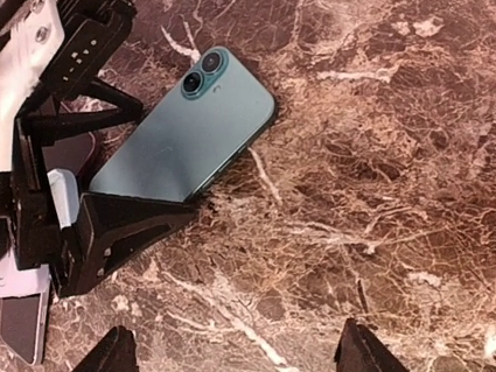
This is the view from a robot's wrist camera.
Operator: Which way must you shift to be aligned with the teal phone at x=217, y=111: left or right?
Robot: left
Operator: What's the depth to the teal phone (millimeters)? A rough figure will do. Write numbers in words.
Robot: two hundred forty-one millimetres
